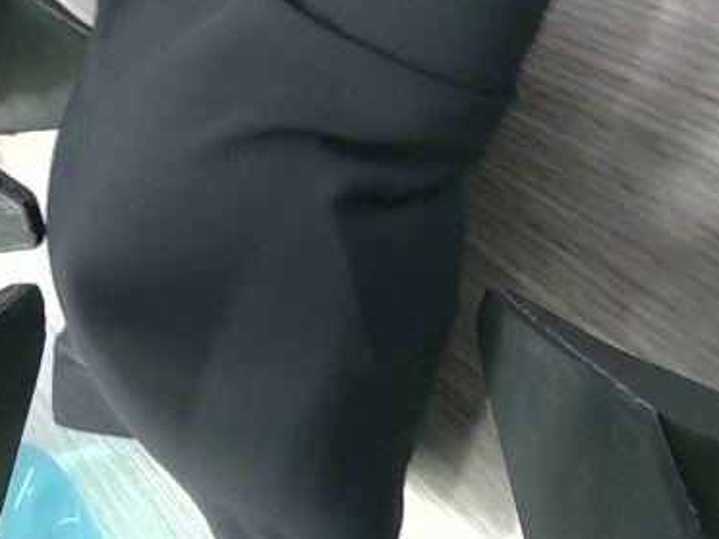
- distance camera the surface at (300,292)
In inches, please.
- about 4.9 inches
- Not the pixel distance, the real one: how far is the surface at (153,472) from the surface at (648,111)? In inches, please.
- about 8.7 inches
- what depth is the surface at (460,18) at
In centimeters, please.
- about 11.2 centimeters
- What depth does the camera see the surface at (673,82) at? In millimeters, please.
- about 142 millimeters
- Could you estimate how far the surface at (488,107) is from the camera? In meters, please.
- about 0.120 meters
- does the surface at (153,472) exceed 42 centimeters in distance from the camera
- no
